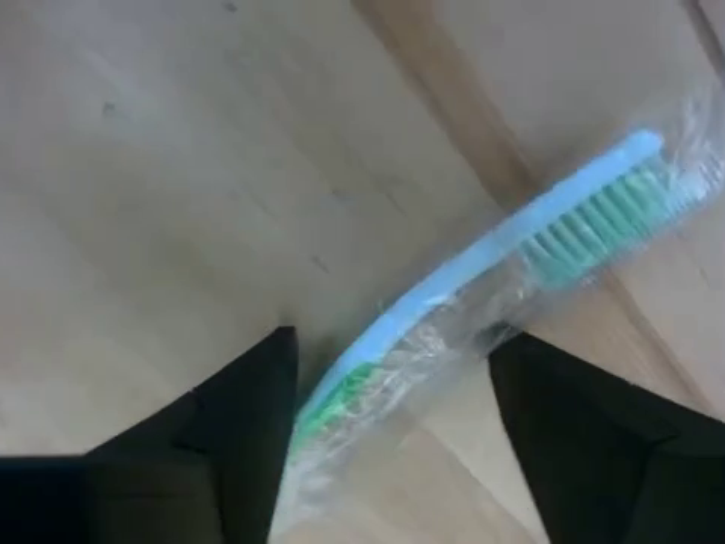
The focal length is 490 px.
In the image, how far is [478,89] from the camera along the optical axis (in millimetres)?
82

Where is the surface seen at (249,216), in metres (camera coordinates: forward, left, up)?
(0.090, 0.021, 0.010)

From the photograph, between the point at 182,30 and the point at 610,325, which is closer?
the point at 182,30

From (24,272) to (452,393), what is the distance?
8.9 cm

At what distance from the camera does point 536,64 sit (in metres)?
0.081

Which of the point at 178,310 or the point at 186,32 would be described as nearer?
the point at 186,32

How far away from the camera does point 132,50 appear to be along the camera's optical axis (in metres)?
0.077

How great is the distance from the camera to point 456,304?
9.6 centimetres

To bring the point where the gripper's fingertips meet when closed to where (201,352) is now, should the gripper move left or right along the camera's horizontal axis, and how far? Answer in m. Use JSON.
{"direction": "left", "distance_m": 0.043}

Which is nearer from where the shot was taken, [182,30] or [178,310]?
[182,30]

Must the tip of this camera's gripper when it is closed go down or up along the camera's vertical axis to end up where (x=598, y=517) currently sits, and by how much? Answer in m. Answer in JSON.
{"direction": "down", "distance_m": 0.018}

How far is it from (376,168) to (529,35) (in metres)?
0.033

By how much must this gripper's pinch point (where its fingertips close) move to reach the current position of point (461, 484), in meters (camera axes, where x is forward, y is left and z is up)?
(0.012, -0.015, -0.035)

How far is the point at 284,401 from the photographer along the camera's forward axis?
3.52 inches

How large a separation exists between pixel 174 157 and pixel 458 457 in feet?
0.298

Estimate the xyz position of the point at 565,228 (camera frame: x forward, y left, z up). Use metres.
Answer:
(0.087, -0.036, 0.008)

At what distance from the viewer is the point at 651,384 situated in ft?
0.366

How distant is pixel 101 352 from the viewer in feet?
0.328

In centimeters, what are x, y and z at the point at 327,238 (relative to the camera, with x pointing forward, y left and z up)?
(9.2, 0.7, 0.6)

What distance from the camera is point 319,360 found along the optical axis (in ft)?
0.339

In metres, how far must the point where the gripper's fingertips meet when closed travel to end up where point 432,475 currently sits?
0.034

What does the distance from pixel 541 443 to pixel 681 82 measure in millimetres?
66

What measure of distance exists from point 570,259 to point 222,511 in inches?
2.74

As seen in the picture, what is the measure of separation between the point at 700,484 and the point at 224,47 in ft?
0.282

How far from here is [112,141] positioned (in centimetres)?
8.3
